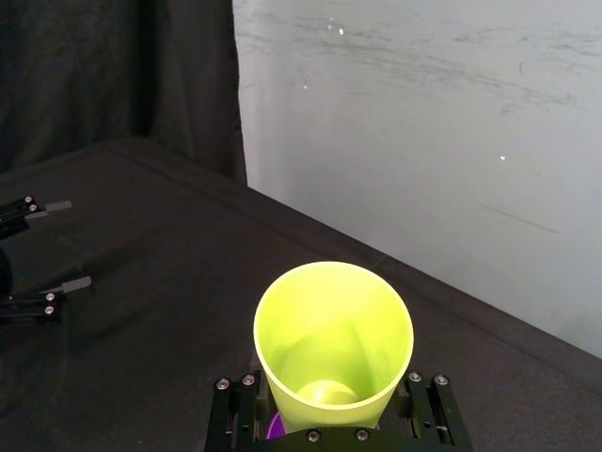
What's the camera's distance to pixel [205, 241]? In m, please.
~0.471 m

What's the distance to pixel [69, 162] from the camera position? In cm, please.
~64.4 cm

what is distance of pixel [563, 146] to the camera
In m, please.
~0.495 m

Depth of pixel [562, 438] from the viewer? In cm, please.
~27.9 cm

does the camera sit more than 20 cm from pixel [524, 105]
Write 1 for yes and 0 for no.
1

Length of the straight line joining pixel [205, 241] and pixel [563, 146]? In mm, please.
~493 mm

